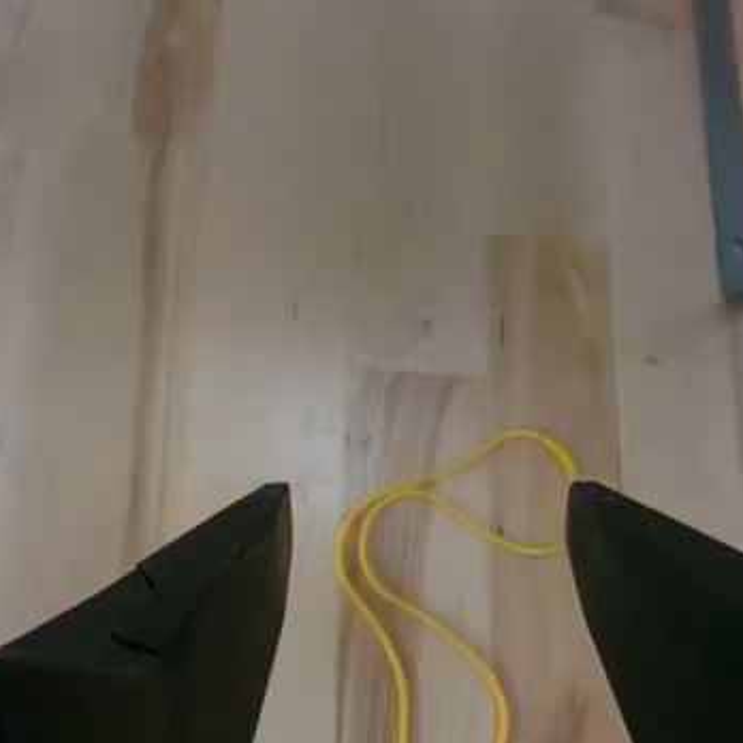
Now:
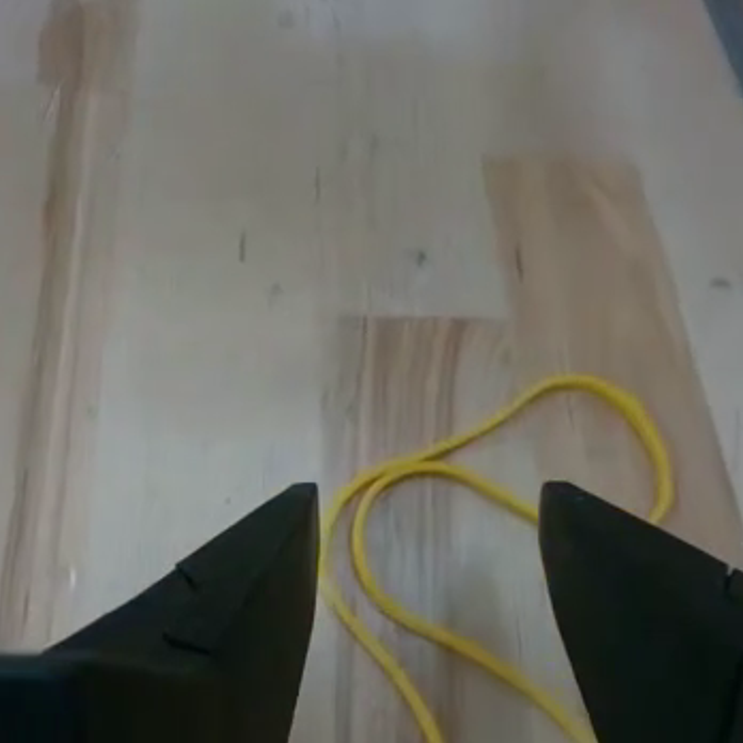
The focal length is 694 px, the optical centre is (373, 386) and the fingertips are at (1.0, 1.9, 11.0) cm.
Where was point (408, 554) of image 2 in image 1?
[396, 557]
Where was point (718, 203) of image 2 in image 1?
[665, 288]
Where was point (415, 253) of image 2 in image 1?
[422, 318]
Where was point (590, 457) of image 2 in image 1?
[530, 495]
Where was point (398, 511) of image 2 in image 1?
[391, 525]
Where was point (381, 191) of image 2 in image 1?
[402, 259]
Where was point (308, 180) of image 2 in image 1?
[346, 245]
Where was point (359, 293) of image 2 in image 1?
[377, 348]
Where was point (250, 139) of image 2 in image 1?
[304, 204]
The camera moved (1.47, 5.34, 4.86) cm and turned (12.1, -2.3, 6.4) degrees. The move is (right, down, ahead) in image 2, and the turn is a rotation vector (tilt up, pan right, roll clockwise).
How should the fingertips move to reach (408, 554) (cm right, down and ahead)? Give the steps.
Match in image 1: (396, 557)
Lens distortion: small
Corrected for the turn = (396, 557) rotated by (-12.1, 2.3, -6.4) degrees = (456, 718)
Parallax in y = 718 - 554 = 164 px
Pixels from centre = 718 - 386 = 332 px
Depth = (focal length * move down - pixels from centre * move ahead) / parallax = (694 * 5.34 - 332 * 4.86) / 164 = (3705.96 - 1613.52) / 164 = 2092.44 / 164 = 12.8 cm
Right of the camera = (x - centre x) * depth / focal length = (408 - 373) * 12.8 / 694 = 0.6 cm
Down from the camera = (y - centre y) * depth / focal length = (554 - 386) * 12.8 / 694 = 3.1 cm
From the fingertips = (right, down, depth) - fingertips = (0.6, 3.1, 12.8) - (1.0, 1.9, 11.0) = (-0.4, 1.2, 1.8) cm
Is that point where the fingertips would close? maybe
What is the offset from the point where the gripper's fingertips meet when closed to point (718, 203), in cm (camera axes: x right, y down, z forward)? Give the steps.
Match in image 1: (665, 288)
Lens distortion: small
Corrected for the turn = (665, 288) rotated by (-12.1, 2.3, -6.4) degrees = (690, 401)
Parallax in y = 401 - 203 = 198 px
Pixels from centre = 401 - 386 = 15 px
Depth = (focal length * move down - pixels from centre * move ahead) / parallax = (694 * 5.34 - 15 * 4.86) / 198 = (3705.96 - 72.9) / 198 = 3633.06 / 198 = 18.3 cm
Right of the camera = (x - centre x) * depth / focal length = (718 - 373) * 18.3 / 694 = 9.1 cm
Down from the camera = (y - centre y) * depth / focal length = (203 - 386) * 18.3 / 694 = -4.8 cm
From the fingertips = (right, down, depth) - fingertips = (9.1, -4.8, 18.3) - (1.0, 1.9, 11.0) = (8.1, -6.7, 7.3) cm
Is that point where the fingertips would close? no
